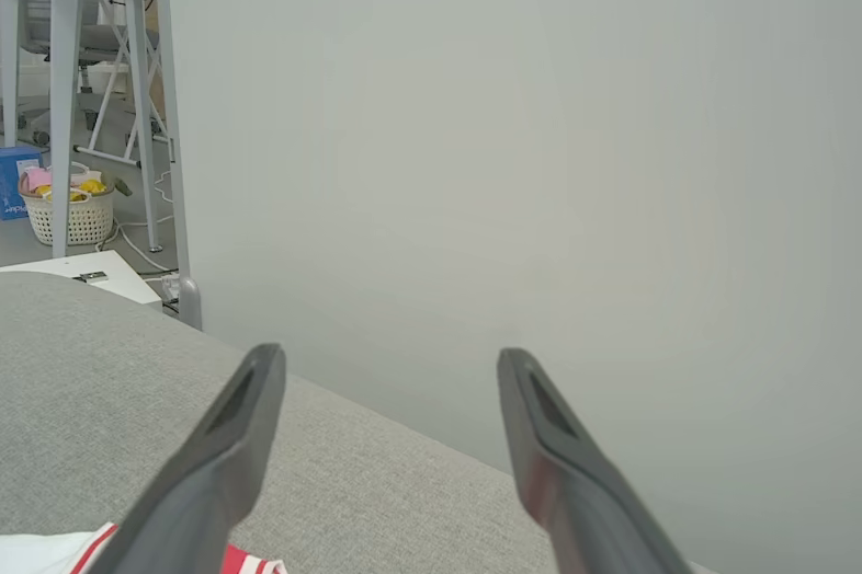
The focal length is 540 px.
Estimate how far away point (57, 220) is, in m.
1.210
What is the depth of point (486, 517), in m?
0.335
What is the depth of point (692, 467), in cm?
47.6
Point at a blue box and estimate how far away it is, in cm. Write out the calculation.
Position in the image: (9, 161)
Opposite edges: (10, 147), (15, 218)
Apparent size = sqrt((15 - 10)^2 + (218 - 147)^2) = 71 px
Physical size: about 21.1 cm
Depth = focal length * physical size / apparent size = 540 * 21.1 / 71 = 160.5 cm
